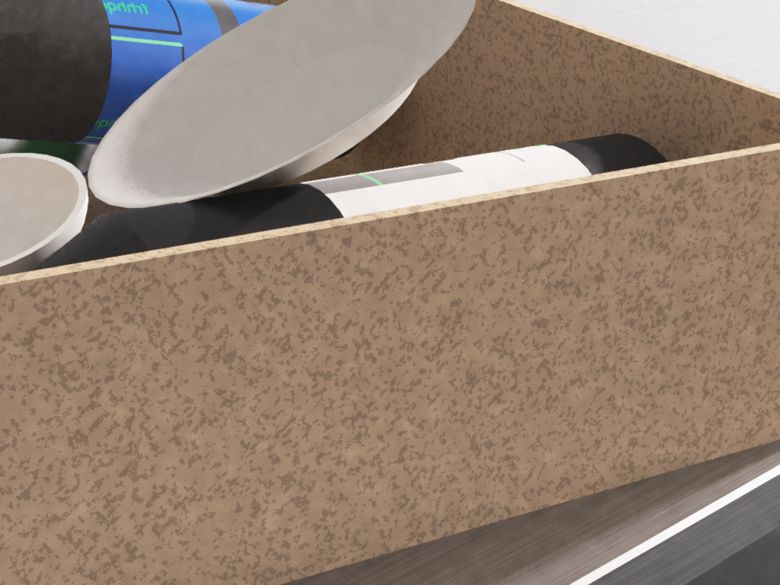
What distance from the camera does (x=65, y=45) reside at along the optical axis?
77.6cm

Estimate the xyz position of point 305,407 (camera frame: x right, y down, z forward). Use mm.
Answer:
(-26, 36, 541)

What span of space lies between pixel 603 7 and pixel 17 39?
27.80 inches

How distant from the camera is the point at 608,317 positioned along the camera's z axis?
599mm

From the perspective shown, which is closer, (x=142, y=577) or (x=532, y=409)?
(x=142, y=577)

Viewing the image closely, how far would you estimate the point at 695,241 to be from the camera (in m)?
0.61

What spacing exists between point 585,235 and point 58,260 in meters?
0.18

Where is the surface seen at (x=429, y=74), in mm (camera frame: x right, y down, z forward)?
(20, -112, 889)

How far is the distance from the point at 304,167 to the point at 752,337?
17.8 centimetres

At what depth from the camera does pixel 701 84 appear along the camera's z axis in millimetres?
718

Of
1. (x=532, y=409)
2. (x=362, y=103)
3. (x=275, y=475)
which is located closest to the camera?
(x=275, y=475)

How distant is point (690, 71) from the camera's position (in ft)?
2.37

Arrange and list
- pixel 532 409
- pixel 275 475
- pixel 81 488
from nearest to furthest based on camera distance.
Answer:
pixel 81 488 → pixel 275 475 → pixel 532 409

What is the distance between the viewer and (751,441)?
66.3 cm

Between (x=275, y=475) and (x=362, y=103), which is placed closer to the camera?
(x=275, y=475)

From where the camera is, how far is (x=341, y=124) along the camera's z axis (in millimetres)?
667

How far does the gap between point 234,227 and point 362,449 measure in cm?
10.3

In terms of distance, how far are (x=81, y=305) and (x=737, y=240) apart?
251 mm

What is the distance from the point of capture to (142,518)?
522 millimetres

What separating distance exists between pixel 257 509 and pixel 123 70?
31.2cm

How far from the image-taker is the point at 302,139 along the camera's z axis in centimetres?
67.3

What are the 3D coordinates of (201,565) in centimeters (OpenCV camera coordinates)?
(-5.9, 8.5, 54.0)

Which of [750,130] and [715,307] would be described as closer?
[715,307]
